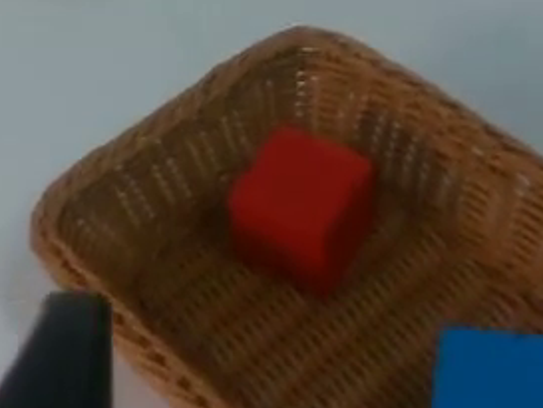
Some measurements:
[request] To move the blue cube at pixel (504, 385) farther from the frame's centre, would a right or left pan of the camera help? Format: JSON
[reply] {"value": "left"}
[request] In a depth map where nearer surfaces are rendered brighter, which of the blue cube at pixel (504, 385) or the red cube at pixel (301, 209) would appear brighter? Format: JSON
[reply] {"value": "the blue cube"}
